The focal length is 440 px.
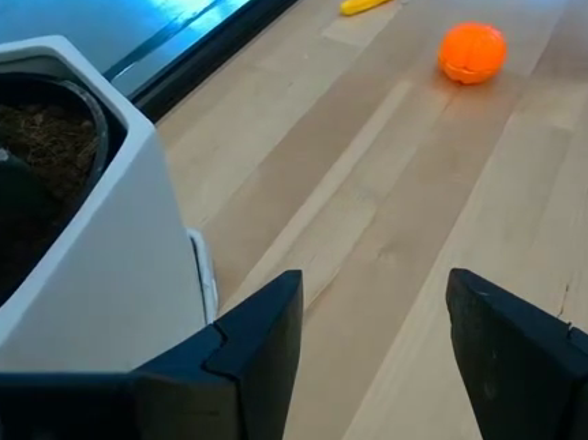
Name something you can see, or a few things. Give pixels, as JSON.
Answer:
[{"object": "white pot", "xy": [55, 225]}]

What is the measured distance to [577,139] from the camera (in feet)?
0.999

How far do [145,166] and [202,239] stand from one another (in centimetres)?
12.1

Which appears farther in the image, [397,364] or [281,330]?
[397,364]

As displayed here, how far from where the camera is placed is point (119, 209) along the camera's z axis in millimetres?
140

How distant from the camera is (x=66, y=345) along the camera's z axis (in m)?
0.134

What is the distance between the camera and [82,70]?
6.57 inches

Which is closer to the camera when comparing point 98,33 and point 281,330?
point 281,330

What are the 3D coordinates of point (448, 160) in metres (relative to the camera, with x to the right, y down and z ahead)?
(0.110, -0.043, 0.306)

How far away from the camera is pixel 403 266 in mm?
262

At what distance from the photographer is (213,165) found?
32.4cm

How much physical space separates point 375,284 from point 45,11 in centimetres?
232.2

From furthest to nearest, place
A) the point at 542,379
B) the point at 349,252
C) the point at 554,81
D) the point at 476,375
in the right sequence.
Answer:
1. the point at 554,81
2. the point at 349,252
3. the point at 476,375
4. the point at 542,379

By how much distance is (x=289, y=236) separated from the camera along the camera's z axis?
283 mm

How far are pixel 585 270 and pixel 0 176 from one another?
28.6 centimetres

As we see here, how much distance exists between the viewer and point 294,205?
0.297 m

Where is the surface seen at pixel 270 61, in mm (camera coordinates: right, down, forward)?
(-20, -139, 389)

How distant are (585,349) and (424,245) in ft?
0.684
